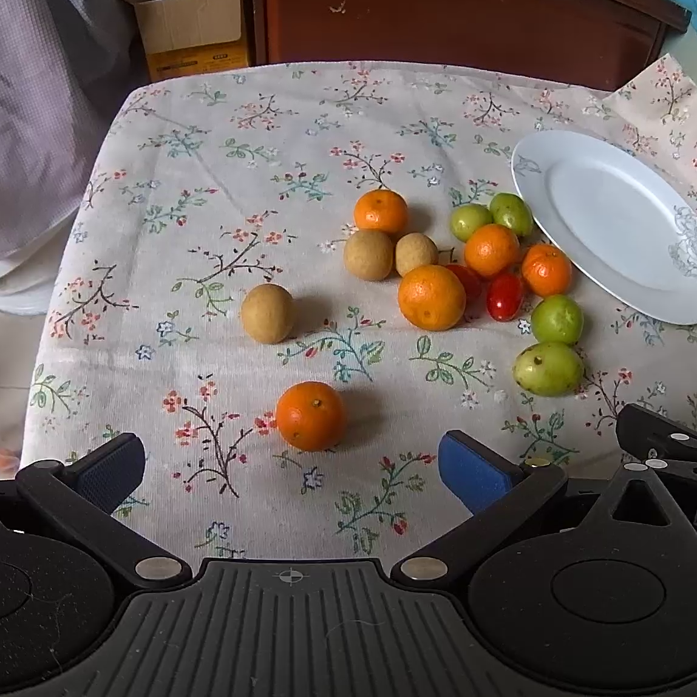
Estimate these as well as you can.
Operator: 7 cm wide hole, the lone orange at [310, 415] pass or not
Robot: Yep.
